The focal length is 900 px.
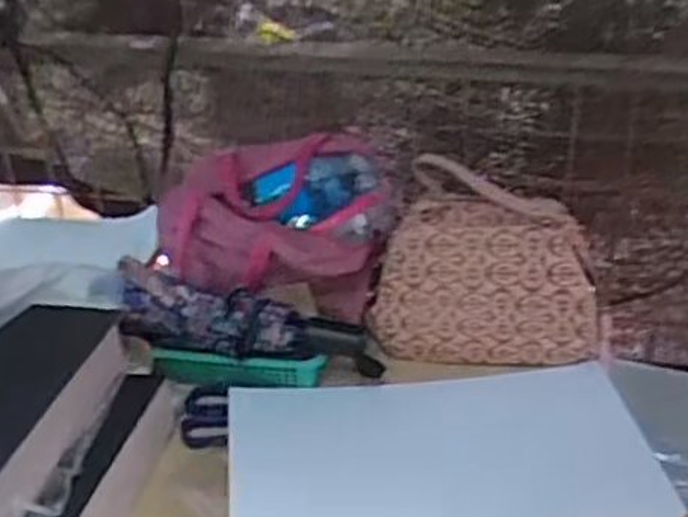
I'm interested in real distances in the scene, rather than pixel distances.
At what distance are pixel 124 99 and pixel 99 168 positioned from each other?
0.114 metres

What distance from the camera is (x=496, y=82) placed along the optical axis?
3.267 feet

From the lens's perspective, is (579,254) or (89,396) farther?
(579,254)

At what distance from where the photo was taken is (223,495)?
798 mm

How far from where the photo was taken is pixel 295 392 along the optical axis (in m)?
0.937

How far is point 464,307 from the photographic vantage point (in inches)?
37.16

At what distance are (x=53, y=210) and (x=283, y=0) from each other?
0.454m

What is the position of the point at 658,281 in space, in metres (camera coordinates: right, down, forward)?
(0.390, 0.029, 1.103)

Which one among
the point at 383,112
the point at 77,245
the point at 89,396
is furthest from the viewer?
the point at 77,245

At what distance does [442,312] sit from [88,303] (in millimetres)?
361

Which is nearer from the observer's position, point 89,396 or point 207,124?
point 89,396

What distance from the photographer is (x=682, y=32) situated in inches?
40.99

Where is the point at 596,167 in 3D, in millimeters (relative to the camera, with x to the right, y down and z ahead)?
(296, -107, 1051)

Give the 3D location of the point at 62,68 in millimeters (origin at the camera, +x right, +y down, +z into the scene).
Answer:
(-326, -219, 1056)

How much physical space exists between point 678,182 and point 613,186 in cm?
7.8

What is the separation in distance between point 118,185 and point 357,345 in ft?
1.415

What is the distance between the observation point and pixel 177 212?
3.228ft

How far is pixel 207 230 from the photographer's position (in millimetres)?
960

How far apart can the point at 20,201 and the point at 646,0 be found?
0.854 m

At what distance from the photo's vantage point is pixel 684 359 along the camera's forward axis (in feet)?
3.644

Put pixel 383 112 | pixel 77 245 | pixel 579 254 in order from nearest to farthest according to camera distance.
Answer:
1. pixel 579 254
2. pixel 383 112
3. pixel 77 245

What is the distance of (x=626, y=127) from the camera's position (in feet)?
3.365

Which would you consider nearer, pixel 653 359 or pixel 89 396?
pixel 89 396
